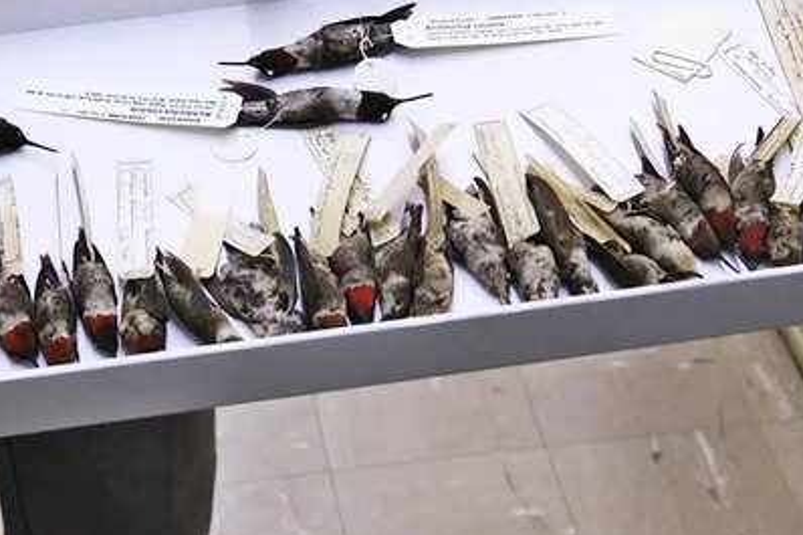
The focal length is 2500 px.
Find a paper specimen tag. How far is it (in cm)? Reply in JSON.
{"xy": [499, 29], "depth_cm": 99.4}
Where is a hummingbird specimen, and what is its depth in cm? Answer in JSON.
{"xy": [311, 105], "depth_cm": 96.9}
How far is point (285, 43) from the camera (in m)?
0.998
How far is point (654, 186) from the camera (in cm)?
92.6
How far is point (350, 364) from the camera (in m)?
0.861
